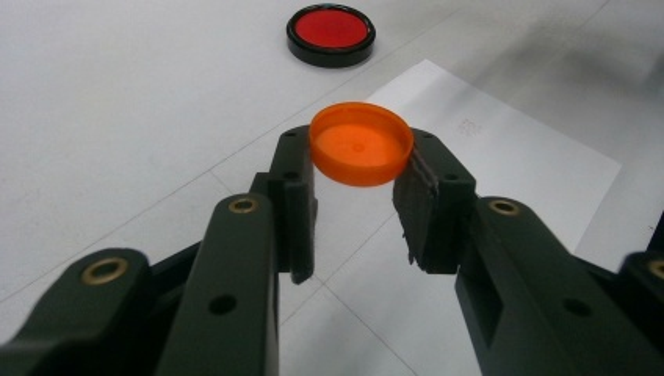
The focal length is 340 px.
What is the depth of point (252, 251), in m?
0.065
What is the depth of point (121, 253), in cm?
6.4
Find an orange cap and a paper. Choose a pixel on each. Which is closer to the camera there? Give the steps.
Orange cap: pixel (360, 137), depth ≈ 11.6 cm
Paper: pixel (531, 166), depth ≈ 20.5 cm
Depths: 11.6 < 20.5
Closer: orange cap
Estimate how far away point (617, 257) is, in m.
0.173
